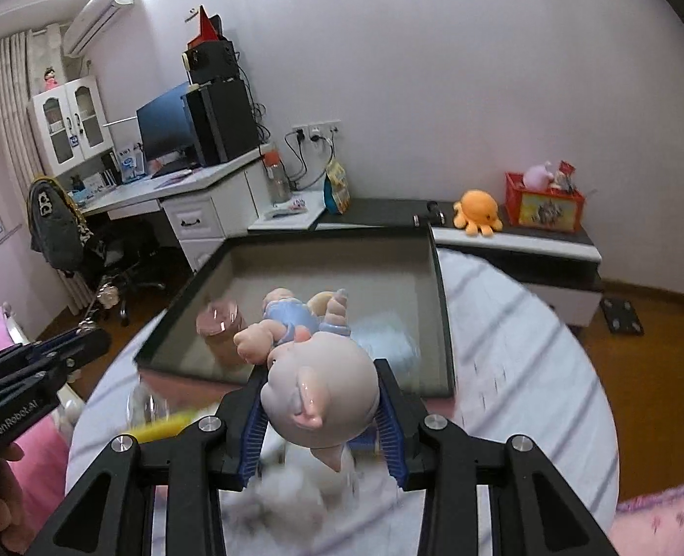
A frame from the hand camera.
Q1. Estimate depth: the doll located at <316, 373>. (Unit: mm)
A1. About 86 mm

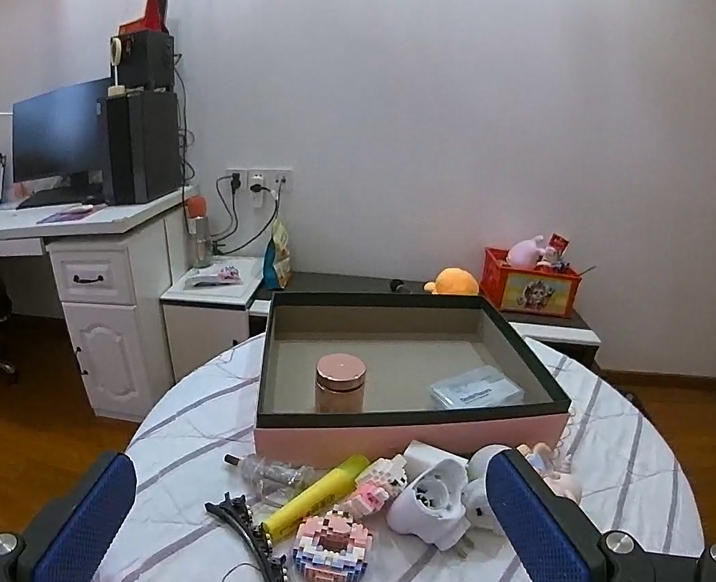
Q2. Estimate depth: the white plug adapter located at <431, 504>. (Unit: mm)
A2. About 280 mm

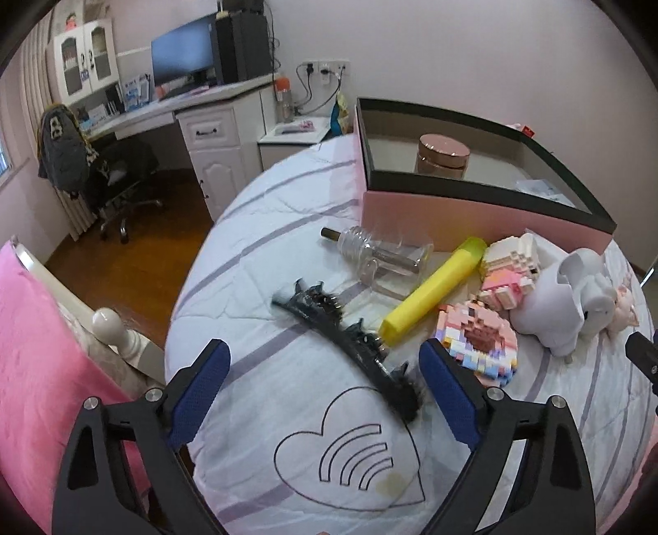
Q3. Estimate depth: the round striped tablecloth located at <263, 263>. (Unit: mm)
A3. About 163 mm

